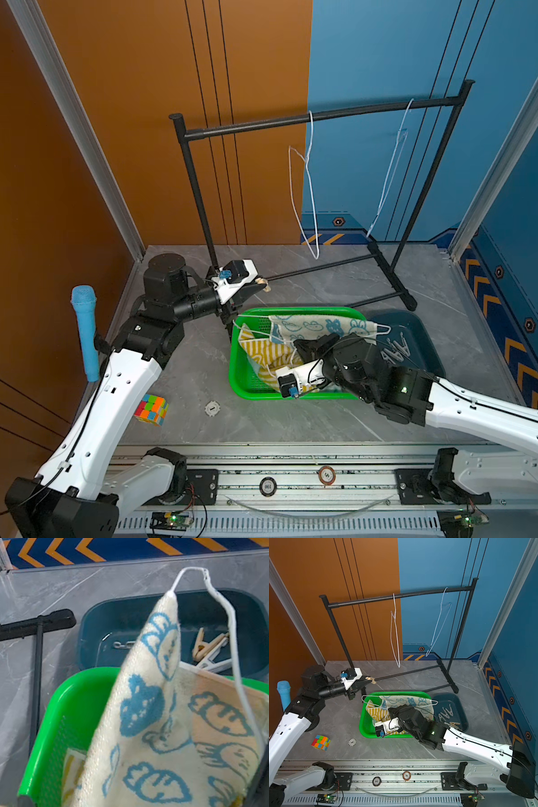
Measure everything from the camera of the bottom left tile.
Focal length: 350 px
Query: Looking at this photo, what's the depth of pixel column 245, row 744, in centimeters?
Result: 37.9
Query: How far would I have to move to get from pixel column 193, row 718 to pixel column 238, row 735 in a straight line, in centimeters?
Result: 3.6
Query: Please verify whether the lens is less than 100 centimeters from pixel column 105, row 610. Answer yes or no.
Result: Yes
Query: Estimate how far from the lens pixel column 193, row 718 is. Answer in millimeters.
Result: 382
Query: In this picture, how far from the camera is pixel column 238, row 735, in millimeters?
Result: 379
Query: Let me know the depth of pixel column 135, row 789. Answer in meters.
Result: 0.315
